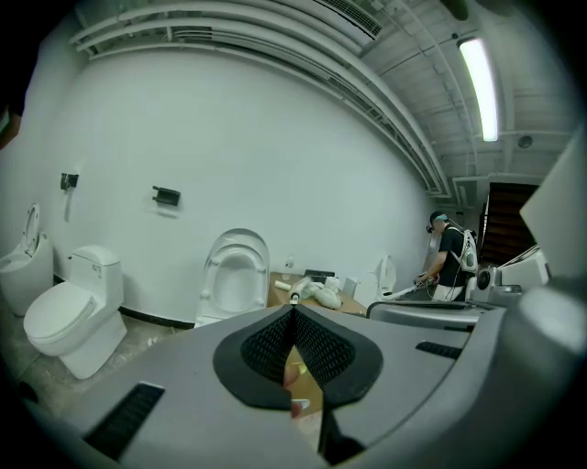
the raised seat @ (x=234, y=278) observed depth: 723 millimetres.
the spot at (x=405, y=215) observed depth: 1859 millimetres.
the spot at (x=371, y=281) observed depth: 1189 millimetres.
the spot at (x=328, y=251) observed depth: 1279 millimetres.
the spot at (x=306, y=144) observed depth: 1064 millimetres.
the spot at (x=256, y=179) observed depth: 951 millimetres.
